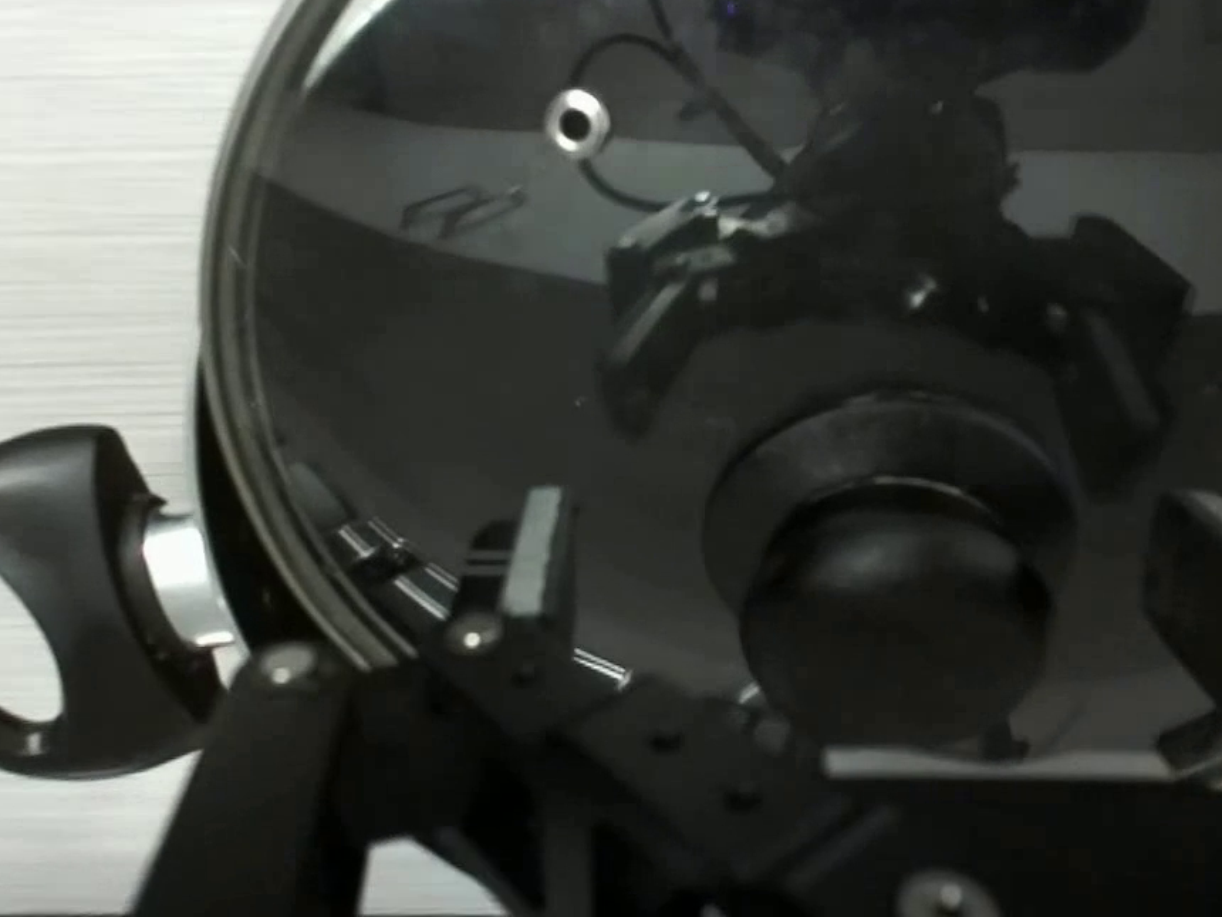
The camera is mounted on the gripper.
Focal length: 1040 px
### Measured side to side, is the black knob at (895, 613) larger than 3 cm?
Yes.

### what depth is the black knob at (895, 613) at
Answer in a sentence.
The camera's distance to the black knob at (895, 613) comes out to 14.3 cm.

### What's the distance from my viewpoint to the pot handle? Answer in a sentence.
In this image, the depth of the pot handle is roughly 21.4 cm.

